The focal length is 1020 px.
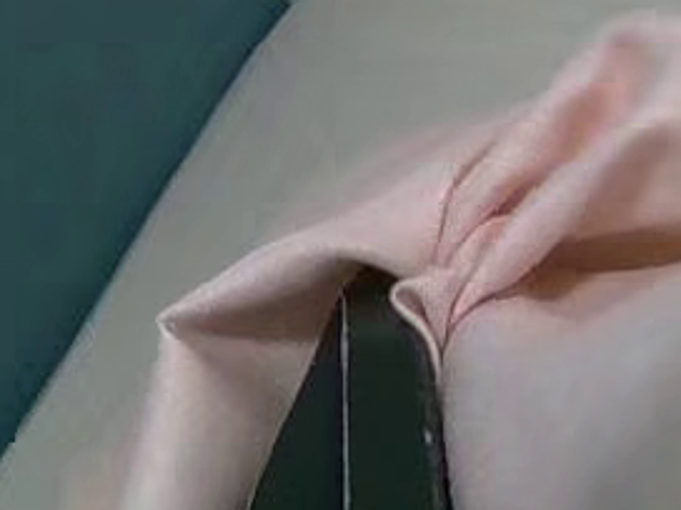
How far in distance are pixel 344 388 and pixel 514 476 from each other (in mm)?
15

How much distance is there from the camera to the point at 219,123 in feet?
3.128

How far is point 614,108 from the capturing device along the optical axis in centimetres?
9.7

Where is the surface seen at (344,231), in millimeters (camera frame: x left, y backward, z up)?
(0, -98, 2)

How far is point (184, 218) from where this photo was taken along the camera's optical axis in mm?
862

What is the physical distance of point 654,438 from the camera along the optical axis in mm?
75

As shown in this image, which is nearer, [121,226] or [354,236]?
[354,236]

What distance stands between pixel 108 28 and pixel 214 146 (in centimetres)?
14.2

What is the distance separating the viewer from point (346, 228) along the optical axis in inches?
3.85

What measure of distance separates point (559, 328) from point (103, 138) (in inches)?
33.28

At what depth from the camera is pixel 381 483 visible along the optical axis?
77 millimetres

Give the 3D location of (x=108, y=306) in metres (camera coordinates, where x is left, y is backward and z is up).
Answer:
(0.199, -0.885, -0.043)

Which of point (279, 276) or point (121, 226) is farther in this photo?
point (121, 226)

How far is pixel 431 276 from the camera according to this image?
0.294 feet

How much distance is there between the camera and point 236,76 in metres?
1.011

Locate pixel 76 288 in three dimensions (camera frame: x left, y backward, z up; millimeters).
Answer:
(223, -867, -27)

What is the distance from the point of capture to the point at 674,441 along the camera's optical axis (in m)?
0.074

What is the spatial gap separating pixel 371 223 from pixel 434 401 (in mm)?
22
